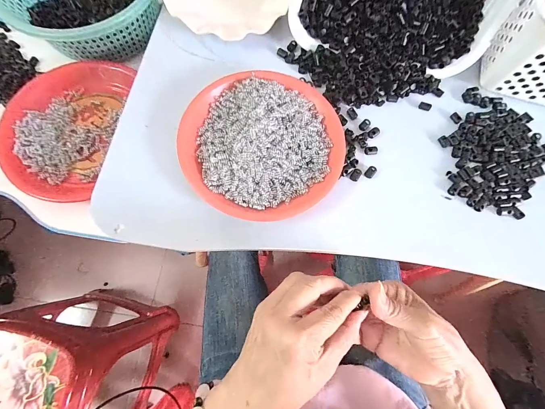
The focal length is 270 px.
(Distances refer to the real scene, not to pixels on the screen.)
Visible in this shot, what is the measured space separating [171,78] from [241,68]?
0.098m

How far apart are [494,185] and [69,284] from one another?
1.177m

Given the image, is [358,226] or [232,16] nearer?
[358,226]

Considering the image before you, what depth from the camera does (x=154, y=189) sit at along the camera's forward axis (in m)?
0.331

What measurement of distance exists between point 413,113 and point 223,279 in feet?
1.302

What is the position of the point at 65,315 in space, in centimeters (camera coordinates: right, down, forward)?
(-67.8, 36.2, 87.7)

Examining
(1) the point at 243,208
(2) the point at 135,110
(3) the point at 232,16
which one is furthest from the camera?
(3) the point at 232,16

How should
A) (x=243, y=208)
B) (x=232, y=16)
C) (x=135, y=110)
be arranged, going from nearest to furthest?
(x=243, y=208), (x=135, y=110), (x=232, y=16)

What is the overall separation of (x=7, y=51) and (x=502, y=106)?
761 millimetres

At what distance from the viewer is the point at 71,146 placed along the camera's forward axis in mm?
394

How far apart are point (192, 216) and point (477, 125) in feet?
1.300

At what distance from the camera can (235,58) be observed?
0.383 meters

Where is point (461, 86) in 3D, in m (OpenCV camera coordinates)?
(0.270, -0.169, 0.383)

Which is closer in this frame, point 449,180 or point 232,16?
point 449,180

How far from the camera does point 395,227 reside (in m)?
0.335

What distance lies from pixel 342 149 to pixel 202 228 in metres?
0.195

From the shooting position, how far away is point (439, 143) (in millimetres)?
361

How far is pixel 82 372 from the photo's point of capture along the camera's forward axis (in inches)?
20.58

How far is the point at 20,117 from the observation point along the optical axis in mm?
394

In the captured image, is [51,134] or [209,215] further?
[51,134]

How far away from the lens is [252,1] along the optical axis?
0.392 meters

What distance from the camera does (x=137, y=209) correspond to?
31.9 cm

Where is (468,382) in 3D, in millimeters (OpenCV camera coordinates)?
(173, 157, 237)
